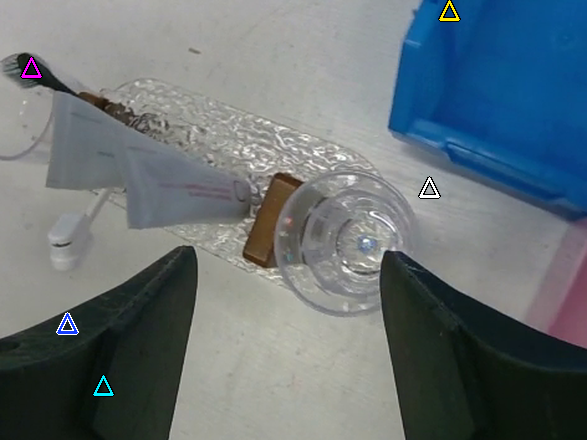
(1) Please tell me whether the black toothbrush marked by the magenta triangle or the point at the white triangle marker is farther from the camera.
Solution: point at the white triangle marker
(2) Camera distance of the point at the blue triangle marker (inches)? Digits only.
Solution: 3.5
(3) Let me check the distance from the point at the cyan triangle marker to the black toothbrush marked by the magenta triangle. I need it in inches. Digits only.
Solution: 8.3
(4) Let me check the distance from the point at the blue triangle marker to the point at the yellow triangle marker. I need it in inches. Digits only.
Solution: 10.2
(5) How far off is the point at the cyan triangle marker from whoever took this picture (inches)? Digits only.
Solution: 3.1
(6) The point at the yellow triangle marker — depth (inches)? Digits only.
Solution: 10.5
